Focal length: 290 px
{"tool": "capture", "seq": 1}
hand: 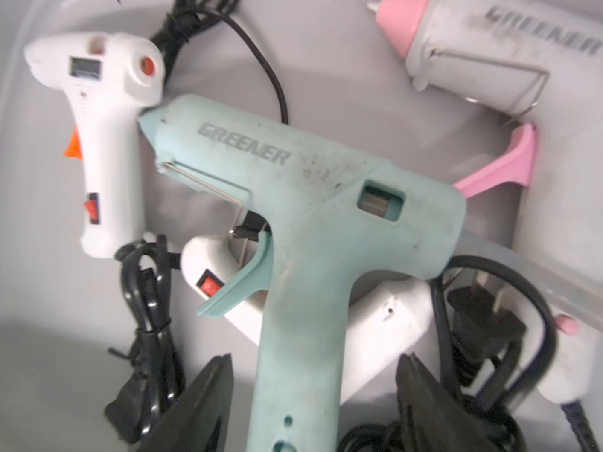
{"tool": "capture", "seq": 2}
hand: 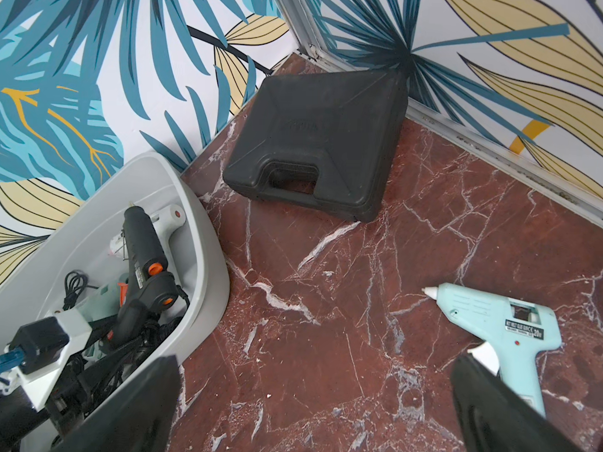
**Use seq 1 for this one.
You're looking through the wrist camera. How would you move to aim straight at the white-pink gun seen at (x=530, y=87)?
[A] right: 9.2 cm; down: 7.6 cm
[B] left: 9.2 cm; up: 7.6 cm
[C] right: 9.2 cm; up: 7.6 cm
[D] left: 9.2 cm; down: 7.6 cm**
[C] right: 9.2 cm; up: 7.6 cm

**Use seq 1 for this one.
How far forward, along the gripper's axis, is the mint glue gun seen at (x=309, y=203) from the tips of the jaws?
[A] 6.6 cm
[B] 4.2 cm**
[B] 4.2 cm

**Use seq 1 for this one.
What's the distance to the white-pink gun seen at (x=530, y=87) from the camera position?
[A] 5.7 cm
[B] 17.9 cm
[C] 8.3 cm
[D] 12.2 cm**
[D] 12.2 cm

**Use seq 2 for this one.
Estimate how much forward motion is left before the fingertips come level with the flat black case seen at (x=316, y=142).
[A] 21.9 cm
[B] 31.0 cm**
[B] 31.0 cm

